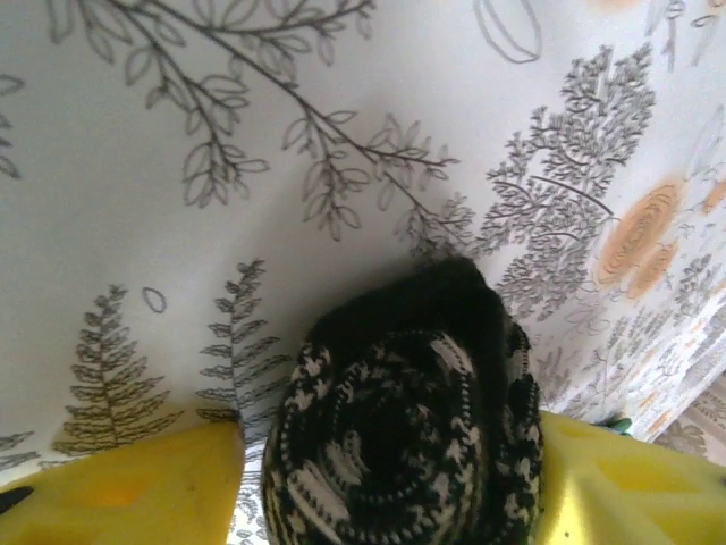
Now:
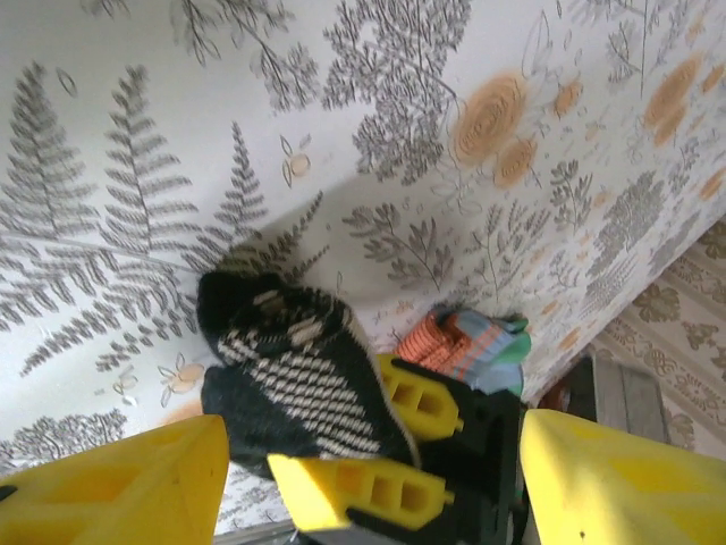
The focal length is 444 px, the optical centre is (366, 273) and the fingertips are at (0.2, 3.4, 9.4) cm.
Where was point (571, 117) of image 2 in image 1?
[717, 211]
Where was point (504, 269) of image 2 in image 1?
[615, 376]
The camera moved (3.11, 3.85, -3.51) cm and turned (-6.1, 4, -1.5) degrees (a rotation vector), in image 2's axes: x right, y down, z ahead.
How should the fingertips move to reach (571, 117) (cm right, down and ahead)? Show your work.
Match in image 1: (717, 211)
Lens distortion: small
With the camera's turn undone = (717, 211) rotated by (6.1, -4, 1.5) degrees = (677, 175)
Disparity in x = 677 - 571 = 106 px
Pixels from centre = 677 - 366 = 311 px
Depth = (focal length · move right - pixels from centre · move ahead) / disparity = (444 · 3.11 - 311 · (-3.51)) / 106 = (1380.84 - (-1091.61)) / 106 = 2472.45 / 106 = 23.3 cm
Right of the camera = (x - centre x) · depth / focal length = (571 - 366) · 23.3 / 444 = 10.8 cm
Down from the camera = (y - centre y) · depth / focal length = (117 - 273) · 23.3 / 444 = -8.2 cm
From the fingertips = (right, down, depth) - fingertips = (10.8, -8.2, 23.3) - (0.2, 3.4, 9.4) = (10.6, -11.6, 13.9) cm
Is that point where the fingertips would close? no
